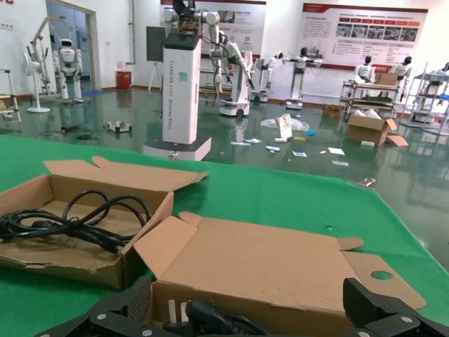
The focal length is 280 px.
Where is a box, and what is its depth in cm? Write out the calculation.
Location: (276, 276)
Edges: (147, 264), (415, 292)
Size in pixels = √((415 − 147)² + (292 − 264)²) = 269 px
Real size ≈ 30.6 cm
Depth = focal length × real size ÷ size in pixels = 280 × 30.6 ÷ 269 = 31.9 cm
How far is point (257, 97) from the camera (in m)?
6.732
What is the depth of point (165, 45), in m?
2.377
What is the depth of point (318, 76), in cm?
638.1
